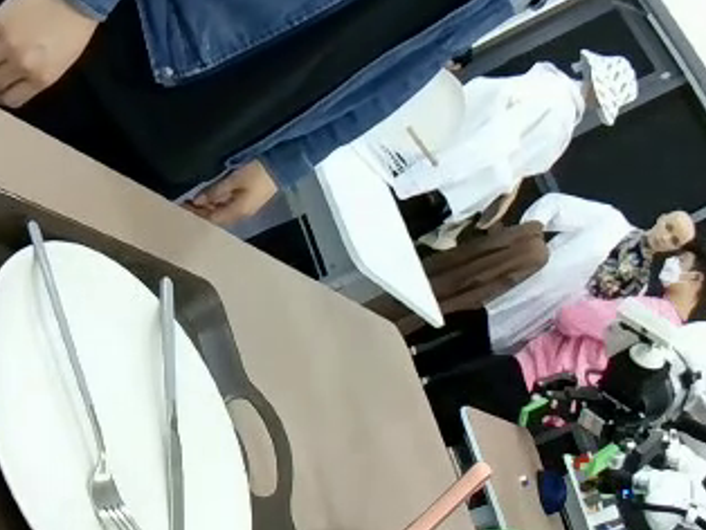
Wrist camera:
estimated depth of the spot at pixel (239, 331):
75 centimetres
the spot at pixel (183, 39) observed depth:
68 centimetres
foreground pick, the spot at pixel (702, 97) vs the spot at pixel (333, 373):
The spot at pixel (333, 373)
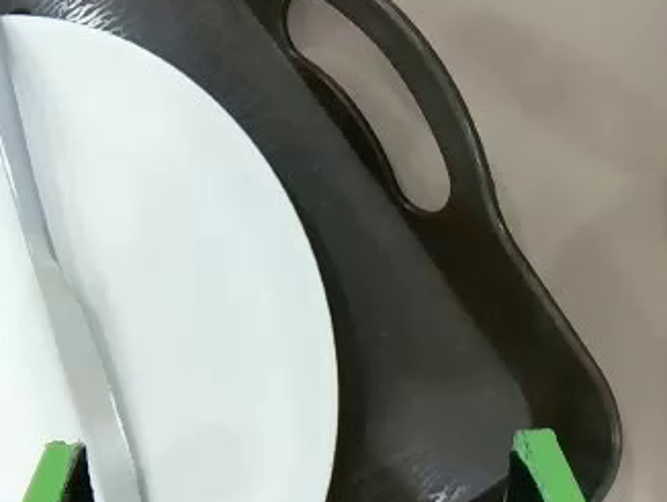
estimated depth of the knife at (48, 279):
23 centimetres
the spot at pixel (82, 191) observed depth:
23 centimetres
